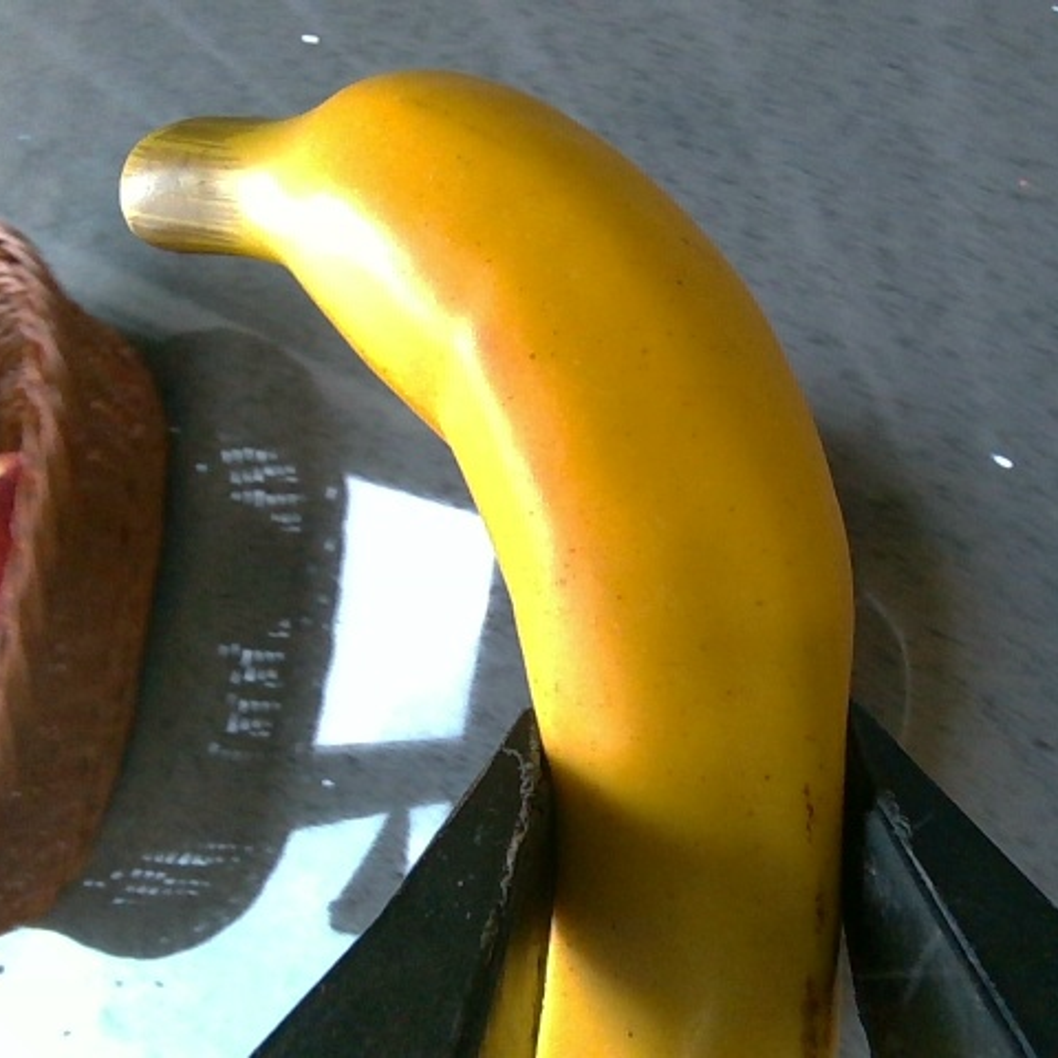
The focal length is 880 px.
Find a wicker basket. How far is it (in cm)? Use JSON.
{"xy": [45, 384], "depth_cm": 31.2}
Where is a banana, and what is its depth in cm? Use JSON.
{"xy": [505, 270], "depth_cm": 8.7}
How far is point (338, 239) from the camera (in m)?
0.097
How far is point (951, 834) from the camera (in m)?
0.077
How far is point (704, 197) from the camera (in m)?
0.275
